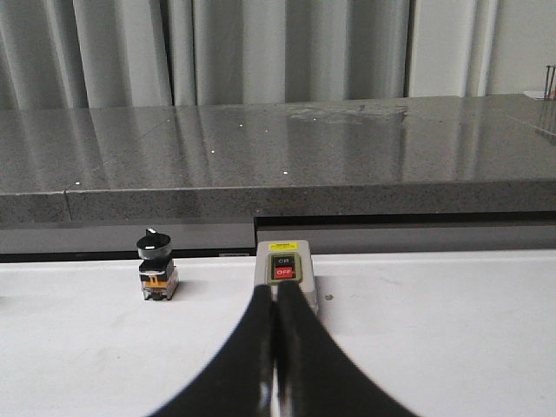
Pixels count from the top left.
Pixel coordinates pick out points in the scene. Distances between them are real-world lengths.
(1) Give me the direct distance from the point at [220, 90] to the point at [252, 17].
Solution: 0.194 m
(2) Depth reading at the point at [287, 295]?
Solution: 0.102 m
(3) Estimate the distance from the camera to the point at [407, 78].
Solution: 1.107 m
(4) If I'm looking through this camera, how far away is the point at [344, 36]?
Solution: 1.045 m
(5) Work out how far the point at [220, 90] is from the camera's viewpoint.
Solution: 1.107 m
